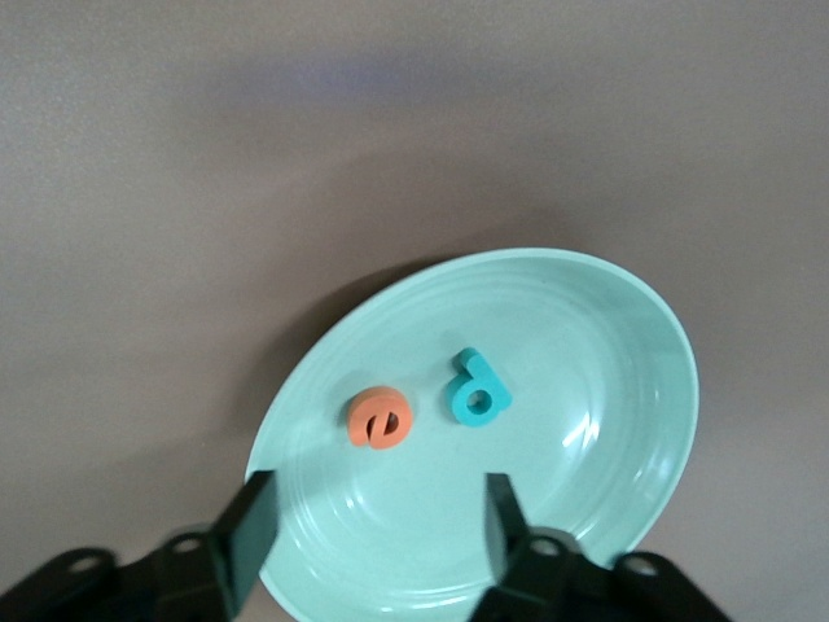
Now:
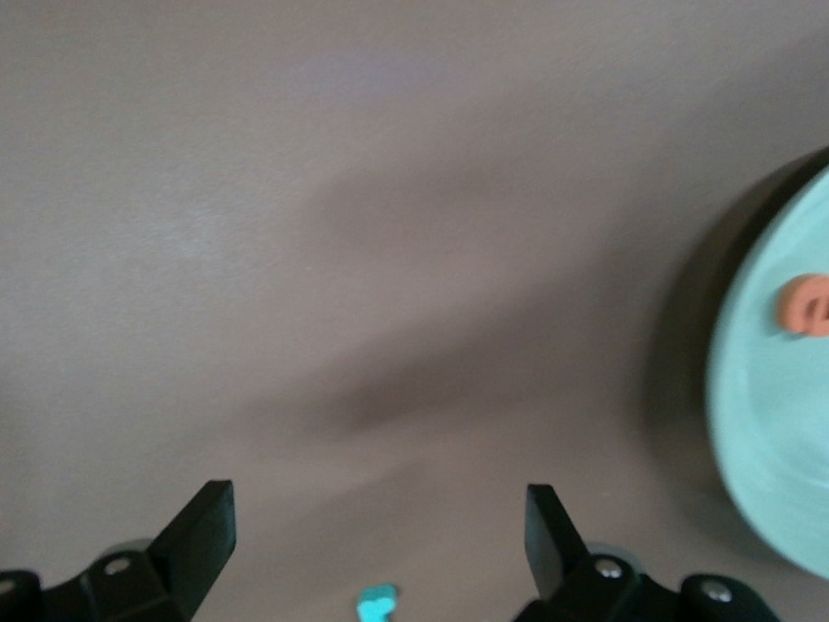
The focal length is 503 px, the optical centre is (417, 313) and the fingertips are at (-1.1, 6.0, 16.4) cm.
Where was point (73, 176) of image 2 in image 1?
out of view
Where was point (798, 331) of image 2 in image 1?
[356, 439]
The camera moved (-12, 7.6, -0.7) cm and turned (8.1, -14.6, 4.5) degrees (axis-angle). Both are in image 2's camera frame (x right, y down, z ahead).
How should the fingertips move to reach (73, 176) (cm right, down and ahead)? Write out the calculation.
Same point in image 1: out of view, so can't triangulate
Depth by eye ≈ 18.3 cm
Right of the camera ≈ -12.7 cm
Down from the camera ≈ -5.0 cm
Offset = (right, down, depth) - fingertips = (-12.7, -5.0, 18.3) - (-1.1, 6.0, 16.4) = (-11.6, -11.0, 1.9) cm
Between the fingers? no
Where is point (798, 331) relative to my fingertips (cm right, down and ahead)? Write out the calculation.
Same point in image 1: (356, 439)
Lens distortion: small
Without the rotation = (356, 439) rotated by (-8.1, 14.6, -4.5) degrees = (499, 518)
Parallax in x = 499 - 798 = -299 px
Pixels from centre = 499 - 417 = 82 px
Depth = (focal length × move right - pixels from centre × move ahead) / parallax = (503 × (-12) - 82 × (-0.7)) / (-299) = (-6036 - (-57.4)) / (-299) = -5978.6 / (-299) = 20.0 cm
Right of the camera ≈ 15.3 cm
Down from the camera ≈ 0.7 cm
Offset = (right, down, depth) - fingertips = (15.3, 0.7, 20.0) - (-1.1, 6.0, 16.4) = (16.4, -5.3, 3.6) cm
Between the fingers? no
